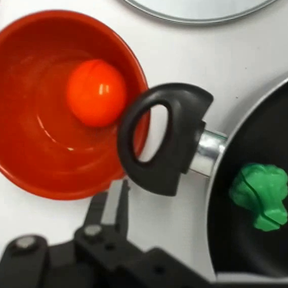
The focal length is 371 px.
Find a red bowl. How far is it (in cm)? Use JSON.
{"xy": [21, 120], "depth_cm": 37.0}
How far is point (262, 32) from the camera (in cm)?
33.9
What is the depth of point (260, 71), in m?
0.345
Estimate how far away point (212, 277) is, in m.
0.381
